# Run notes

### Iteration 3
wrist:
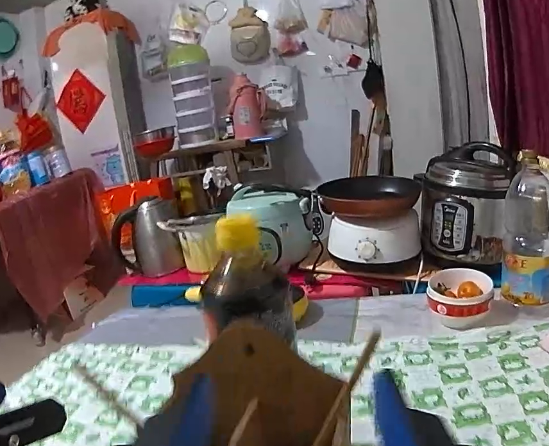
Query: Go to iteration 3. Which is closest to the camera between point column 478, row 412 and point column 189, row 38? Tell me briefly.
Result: Point column 478, row 412.

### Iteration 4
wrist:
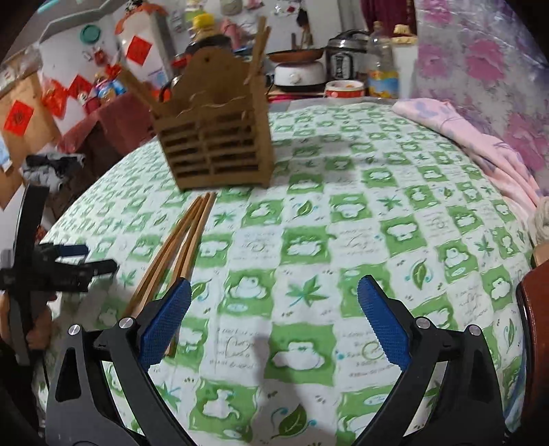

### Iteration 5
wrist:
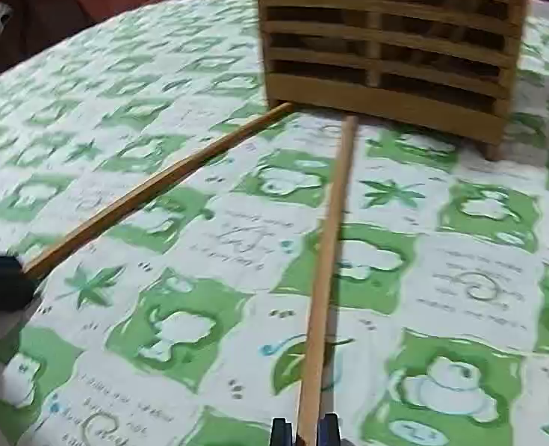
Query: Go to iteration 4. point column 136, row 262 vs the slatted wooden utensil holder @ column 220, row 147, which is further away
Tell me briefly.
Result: Probably the slatted wooden utensil holder @ column 220, row 147.

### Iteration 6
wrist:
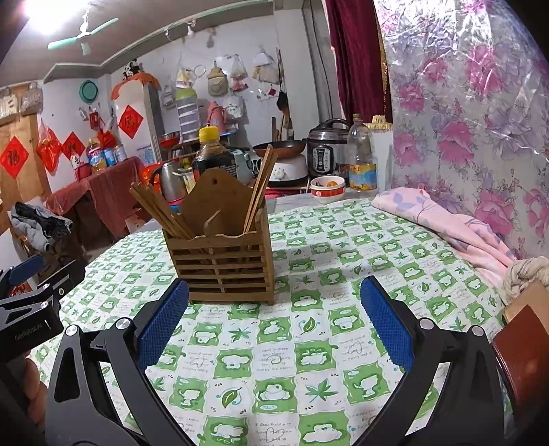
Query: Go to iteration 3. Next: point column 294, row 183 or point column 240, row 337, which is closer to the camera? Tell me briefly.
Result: It looks like point column 240, row 337 is nearer.
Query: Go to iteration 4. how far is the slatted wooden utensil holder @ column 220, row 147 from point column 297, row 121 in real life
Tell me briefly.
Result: Somewhere around 0.28 m.
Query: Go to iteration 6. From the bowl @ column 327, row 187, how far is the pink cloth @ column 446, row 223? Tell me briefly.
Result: Approximately 0.38 m.
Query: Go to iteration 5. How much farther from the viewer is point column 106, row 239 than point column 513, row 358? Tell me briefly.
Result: Estimated 0.07 m.
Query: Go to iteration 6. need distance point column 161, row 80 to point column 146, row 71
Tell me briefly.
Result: About 0.31 m, straight-line.
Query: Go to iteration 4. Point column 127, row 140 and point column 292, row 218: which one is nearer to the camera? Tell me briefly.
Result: Point column 292, row 218, I think.
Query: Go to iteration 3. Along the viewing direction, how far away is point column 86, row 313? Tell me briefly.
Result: Looks like 2.02 m.
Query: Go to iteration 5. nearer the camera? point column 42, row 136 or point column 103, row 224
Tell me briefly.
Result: Point column 103, row 224 is closer.
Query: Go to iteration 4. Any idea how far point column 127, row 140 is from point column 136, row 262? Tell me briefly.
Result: It's about 1.85 m.
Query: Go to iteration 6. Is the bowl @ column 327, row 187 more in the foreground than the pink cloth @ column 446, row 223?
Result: No
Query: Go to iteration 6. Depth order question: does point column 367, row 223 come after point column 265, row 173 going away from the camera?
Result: Yes
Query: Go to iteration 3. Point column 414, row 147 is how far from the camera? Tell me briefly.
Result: Approximately 2.15 m.
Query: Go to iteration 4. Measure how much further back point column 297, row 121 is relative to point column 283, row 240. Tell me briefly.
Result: Just about 0.26 m.
